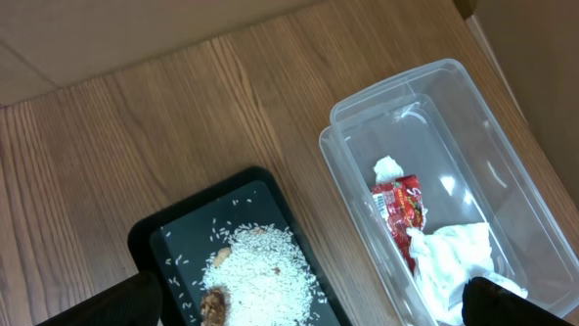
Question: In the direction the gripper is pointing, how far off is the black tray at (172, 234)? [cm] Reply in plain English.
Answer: The remaining forward travel before the fingers are even with the black tray at (172, 234) is 25.9 centimetres.

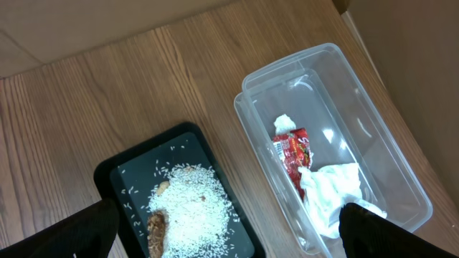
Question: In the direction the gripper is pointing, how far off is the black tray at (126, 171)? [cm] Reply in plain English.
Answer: The remaining forward travel before the fingers are even with the black tray at (126, 171) is 25.9 centimetres.

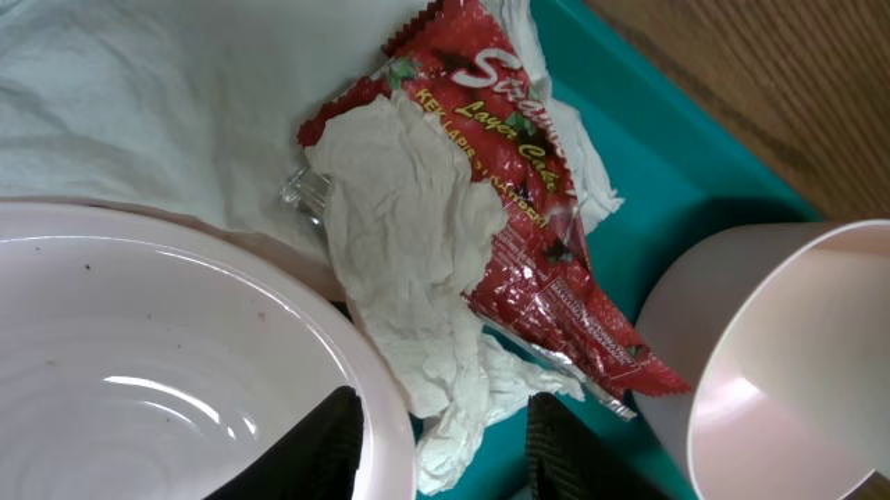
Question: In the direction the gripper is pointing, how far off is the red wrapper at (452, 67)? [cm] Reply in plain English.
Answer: The remaining forward travel before the fingers are even with the red wrapper at (452, 67) is 5.7 centimetres.

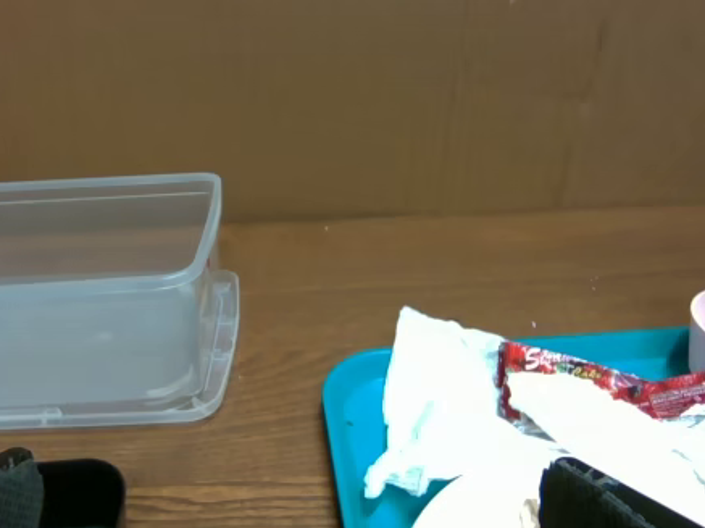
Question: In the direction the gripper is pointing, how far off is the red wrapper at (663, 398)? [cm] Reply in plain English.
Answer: The remaining forward travel before the fingers are even with the red wrapper at (663, 398) is 16.7 centimetres.

